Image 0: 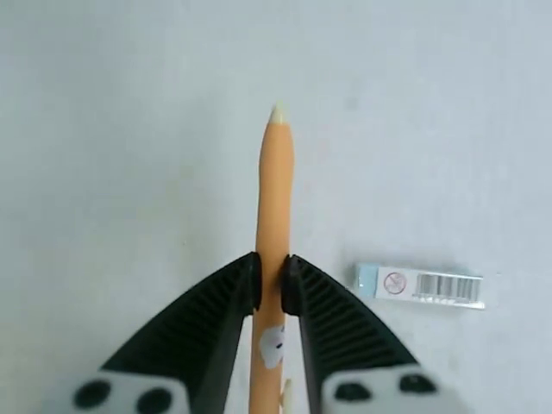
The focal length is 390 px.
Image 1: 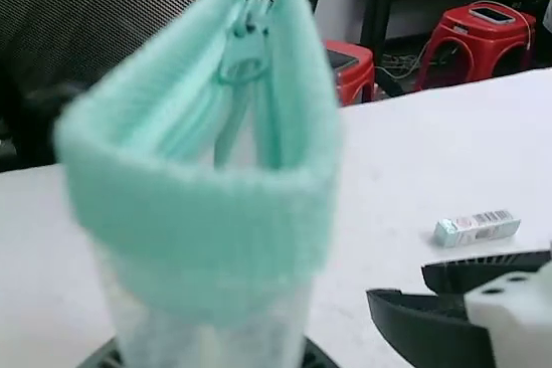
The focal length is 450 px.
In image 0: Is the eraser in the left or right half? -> right
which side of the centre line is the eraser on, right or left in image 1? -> right
